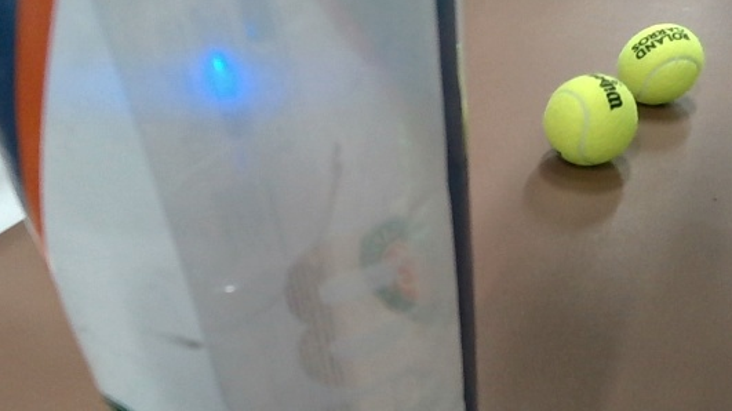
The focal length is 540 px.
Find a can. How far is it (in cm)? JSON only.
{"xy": [250, 242], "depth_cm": 6.5}
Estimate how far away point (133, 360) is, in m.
0.07
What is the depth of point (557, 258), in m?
0.34
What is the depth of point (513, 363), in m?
0.28
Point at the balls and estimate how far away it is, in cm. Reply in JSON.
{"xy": [592, 120], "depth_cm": 37.4}
